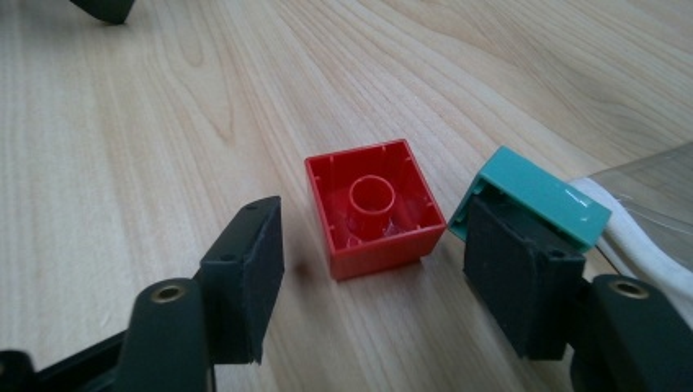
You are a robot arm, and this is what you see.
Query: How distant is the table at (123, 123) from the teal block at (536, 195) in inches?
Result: 5.8 inches
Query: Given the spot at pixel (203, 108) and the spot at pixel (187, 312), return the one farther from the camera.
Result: The spot at pixel (203, 108)
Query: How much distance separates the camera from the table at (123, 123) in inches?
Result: 5.5 inches
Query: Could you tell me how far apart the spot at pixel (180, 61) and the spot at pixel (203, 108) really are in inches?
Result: 1.4 inches
